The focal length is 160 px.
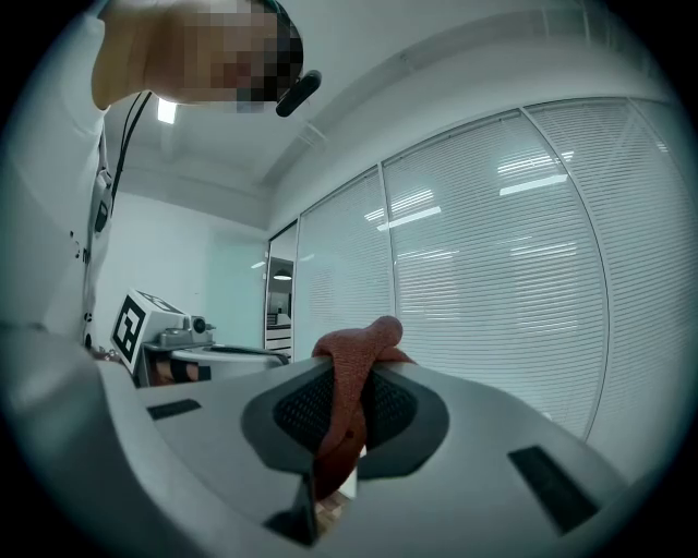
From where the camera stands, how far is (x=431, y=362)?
2.143 feet

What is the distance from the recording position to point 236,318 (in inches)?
67.87

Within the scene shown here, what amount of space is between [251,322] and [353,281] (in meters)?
1.602

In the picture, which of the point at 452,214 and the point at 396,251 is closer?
the point at 452,214

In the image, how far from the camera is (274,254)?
2110 mm

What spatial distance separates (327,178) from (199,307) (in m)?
1.945

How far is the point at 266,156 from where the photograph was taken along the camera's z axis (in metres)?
1.677

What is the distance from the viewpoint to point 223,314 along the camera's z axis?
1.631 metres

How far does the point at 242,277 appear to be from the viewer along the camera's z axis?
5.985 feet

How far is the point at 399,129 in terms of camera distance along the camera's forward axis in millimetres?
864

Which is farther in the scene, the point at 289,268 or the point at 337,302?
the point at 289,268

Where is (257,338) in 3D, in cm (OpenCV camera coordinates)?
(-116.9, 78.9, 185.6)

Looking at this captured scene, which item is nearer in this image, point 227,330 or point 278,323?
point 227,330

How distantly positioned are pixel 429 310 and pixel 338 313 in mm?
564

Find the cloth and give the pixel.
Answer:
(346, 402)

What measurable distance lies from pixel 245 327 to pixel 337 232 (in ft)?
5.396

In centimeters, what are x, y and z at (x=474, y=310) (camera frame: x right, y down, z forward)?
(50.4, 13.7, 56.6)

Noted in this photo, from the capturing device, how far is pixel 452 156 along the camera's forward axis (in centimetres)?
66.2
